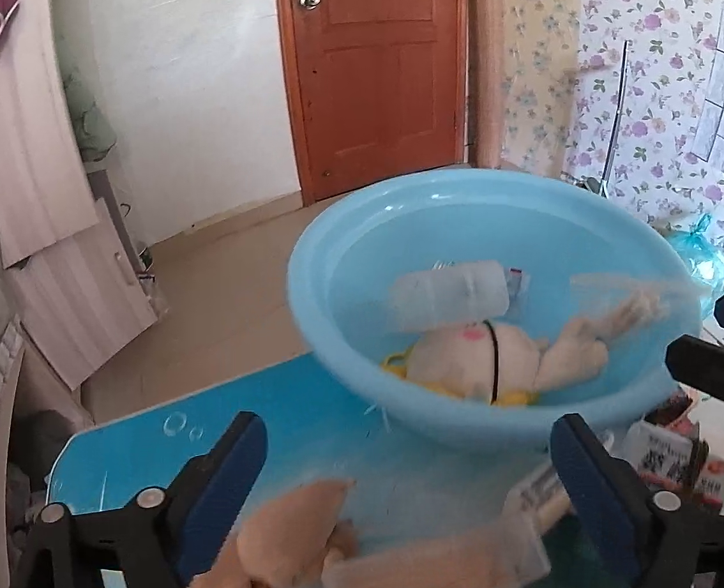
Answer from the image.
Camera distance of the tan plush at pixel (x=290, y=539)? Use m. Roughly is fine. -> 0.14 m
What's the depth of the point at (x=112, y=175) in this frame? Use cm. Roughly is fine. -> 117 cm
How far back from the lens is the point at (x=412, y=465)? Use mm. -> 211 mm
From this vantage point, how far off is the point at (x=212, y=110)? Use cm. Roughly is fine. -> 125 cm
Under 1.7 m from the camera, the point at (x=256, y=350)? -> yes
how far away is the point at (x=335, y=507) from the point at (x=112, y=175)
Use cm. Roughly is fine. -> 146 cm
